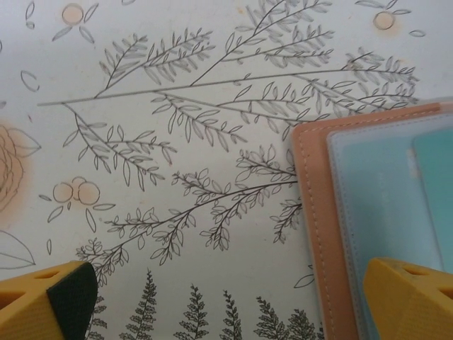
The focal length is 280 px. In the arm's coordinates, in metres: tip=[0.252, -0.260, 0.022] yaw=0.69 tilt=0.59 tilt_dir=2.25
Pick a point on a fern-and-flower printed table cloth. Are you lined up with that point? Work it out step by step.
Fern-and-flower printed table cloth: pixel (150, 113)
Spot straight below the gripper: (229, 265)
Error right in the picture ≈ -0.031 m
Error up in the picture ≈ 0.061 m
Picture right, in the arm's axes = (cos(yaw), sin(yaw)) = (cos(0.69), sin(0.69)) = (0.771, 0.637)
Picture up, in the arm's axes = (-sin(yaw), cos(yaw)) = (-0.637, 0.771)
Move = error right * picture right + error up * picture up = -0.031 * (0.771, 0.637) + 0.061 * (-0.637, 0.771) = (-0.063, 0.027) m
Target = tip + move = (0.252, -0.260) + (-0.063, 0.027) = (0.189, -0.233) m
Length of the move = sqrt((-0.063)^2 + 0.027^2) = 0.069 m
Lined up (within 0.02 m)? 0.069 >= 0.02, so no
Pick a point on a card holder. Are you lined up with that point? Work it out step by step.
Card holder: pixel (384, 216)
Spot straight below the gripper: (229, 265)
Error right in the picture ≈ 0.057 m
Error up in the picture ≈ 0.018 m
Picture right, in the arm's axes = (cos(yaw), sin(yaw)) = (cos(0.69), sin(0.69)) = (0.771, 0.637)
Picture up, in the arm's axes = (-sin(yaw), cos(yaw)) = (-0.637, 0.771)
Move = error right * picture right + error up * picture up = 0.057 * (0.771, 0.637) + 0.018 * (-0.637, 0.771) = (0.032, 0.050) m
Target = tip + move = (0.252, -0.260) + (0.032, 0.050) = (0.284, -0.210) m
Length of the move = sqrt(0.032^2 + 0.050^2) = 0.059 m
Lined up (within 0.02 m)? 0.059 >= 0.02, so no
